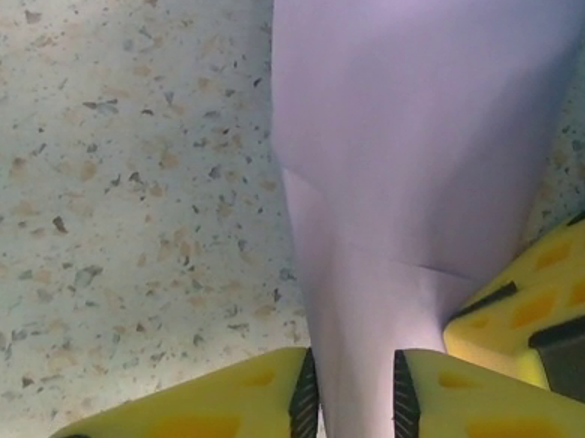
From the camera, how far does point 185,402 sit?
7.5cm

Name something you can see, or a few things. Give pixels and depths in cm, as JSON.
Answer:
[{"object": "paper", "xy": [431, 59], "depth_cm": 13.2}]

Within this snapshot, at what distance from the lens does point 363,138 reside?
13.2 centimetres

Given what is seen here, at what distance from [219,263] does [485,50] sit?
0.079 metres

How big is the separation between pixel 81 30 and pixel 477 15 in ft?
0.292

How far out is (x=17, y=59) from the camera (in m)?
0.122

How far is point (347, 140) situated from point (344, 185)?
0.034ft

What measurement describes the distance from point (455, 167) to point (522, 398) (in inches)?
2.85

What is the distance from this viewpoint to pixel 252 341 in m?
0.134

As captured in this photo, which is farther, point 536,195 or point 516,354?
point 536,195

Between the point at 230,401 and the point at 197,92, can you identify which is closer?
the point at 230,401

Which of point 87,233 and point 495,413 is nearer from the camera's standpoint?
point 495,413

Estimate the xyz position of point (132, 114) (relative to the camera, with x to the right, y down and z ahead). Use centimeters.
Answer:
(-3.4, -2.2, 12.6)

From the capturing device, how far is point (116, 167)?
0.415 feet

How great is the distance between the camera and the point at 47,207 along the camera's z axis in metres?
0.126

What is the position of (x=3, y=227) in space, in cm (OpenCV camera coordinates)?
(-5.8, 0.1, 12.5)

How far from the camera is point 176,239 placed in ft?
0.425

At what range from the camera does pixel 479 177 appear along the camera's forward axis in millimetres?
136
